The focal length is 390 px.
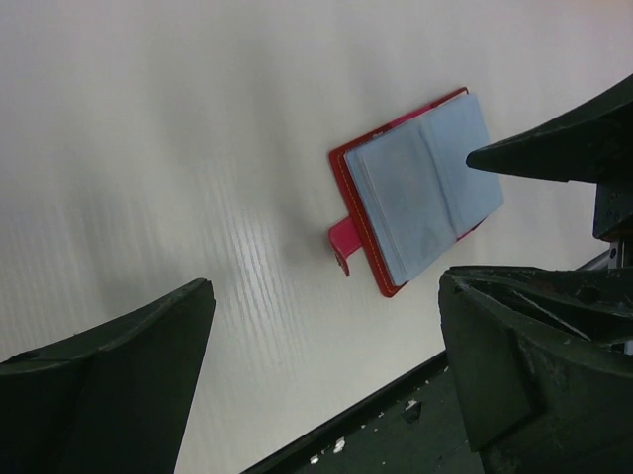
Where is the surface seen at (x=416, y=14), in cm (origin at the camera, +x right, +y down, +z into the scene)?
(6.9, -16.2, 27.8)

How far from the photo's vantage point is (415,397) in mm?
274

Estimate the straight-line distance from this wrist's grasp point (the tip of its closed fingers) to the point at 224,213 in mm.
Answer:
75

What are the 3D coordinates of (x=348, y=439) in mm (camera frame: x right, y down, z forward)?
(17, 126, 239)

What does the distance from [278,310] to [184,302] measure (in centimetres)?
9.7

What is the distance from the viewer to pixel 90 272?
0.531 ft

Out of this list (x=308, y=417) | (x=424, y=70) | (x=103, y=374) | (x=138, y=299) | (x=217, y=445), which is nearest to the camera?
(x=103, y=374)

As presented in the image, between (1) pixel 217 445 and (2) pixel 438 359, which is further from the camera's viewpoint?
(2) pixel 438 359

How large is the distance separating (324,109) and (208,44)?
0.241ft

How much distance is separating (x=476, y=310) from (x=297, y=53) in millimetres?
177

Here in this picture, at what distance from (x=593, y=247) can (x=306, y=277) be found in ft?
1.328

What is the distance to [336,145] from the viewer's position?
0.775 feet

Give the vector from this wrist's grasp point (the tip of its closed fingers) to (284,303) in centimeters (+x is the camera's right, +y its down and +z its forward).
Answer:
(-2.2, 1.8, 6.6)

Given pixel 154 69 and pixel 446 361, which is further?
pixel 446 361

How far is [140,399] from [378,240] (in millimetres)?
178

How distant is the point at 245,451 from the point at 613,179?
0.839 feet

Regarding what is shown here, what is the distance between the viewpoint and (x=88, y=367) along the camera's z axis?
72mm

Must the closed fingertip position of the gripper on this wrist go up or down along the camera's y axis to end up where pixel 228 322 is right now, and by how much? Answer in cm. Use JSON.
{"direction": "down", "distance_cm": 2.4}

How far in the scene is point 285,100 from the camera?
216 mm

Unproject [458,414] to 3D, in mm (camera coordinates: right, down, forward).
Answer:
(106, 138, 298)

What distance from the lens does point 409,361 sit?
27.3cm

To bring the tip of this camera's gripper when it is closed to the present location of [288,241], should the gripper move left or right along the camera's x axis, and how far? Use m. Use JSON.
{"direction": "left", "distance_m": 0.020}

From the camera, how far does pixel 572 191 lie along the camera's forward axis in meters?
0.421

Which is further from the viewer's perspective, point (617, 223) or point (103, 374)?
point (617, 223)

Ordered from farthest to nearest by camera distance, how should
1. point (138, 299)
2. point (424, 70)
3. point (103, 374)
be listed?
1. point (424, 70)
2. point (138, 299)
3. point (103, 374)

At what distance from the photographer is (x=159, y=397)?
0.335 ft

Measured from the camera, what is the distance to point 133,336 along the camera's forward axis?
89 millimetres
